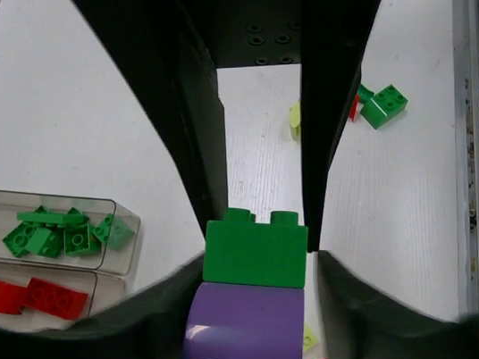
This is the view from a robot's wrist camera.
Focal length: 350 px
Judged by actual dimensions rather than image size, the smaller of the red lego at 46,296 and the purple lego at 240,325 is the purple lego.
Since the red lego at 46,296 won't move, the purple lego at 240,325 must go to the left in the image to meet it.
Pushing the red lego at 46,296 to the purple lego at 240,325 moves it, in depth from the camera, closer
